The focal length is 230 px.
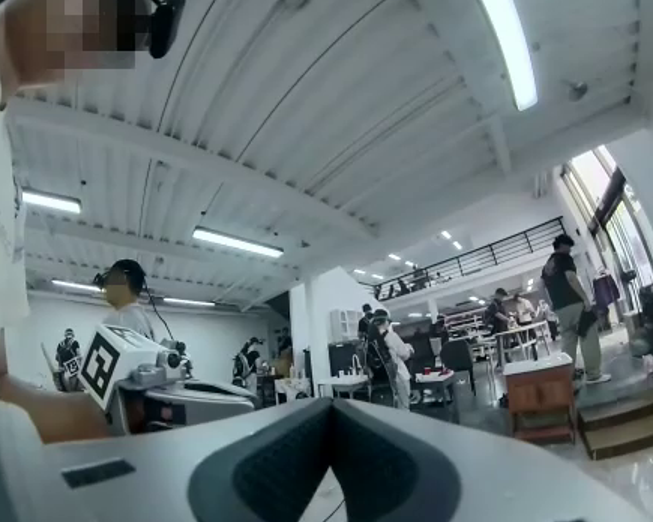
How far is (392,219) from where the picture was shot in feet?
11.143

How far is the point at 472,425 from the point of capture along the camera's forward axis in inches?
80.38

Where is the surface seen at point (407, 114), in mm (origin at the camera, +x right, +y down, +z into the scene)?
(720, -1322, 1800)

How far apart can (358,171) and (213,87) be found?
162.2 centimetres

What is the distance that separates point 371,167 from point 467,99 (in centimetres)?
117.2

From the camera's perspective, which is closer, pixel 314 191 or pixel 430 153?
pixel 430 153

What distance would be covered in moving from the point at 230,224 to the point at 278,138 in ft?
5.122

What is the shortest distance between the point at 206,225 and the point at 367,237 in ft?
7.774

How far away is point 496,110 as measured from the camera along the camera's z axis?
5.020ft

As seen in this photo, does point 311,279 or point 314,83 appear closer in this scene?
point 314,83

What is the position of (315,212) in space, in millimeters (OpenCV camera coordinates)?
(-126, -590, 2709)

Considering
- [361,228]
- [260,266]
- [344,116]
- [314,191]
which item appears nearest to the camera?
[344,116]

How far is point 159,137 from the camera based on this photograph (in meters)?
1.562

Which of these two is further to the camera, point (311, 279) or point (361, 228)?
point (311, 279)

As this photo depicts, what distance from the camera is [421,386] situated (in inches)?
91.47

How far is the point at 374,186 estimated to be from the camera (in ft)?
8.620

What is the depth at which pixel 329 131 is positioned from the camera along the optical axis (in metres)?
1.920

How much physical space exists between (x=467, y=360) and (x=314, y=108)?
3566mm

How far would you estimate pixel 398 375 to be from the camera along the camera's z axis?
2.274m

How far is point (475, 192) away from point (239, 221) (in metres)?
3.150

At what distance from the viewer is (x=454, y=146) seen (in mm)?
2152

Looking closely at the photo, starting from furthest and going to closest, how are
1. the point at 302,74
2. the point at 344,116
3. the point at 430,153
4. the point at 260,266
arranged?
the point at 260,266 → the point at 430,153 → the point at 344,116 → the point at 302,74

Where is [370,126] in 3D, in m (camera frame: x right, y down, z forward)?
(0.395, -1.234, 1.912)
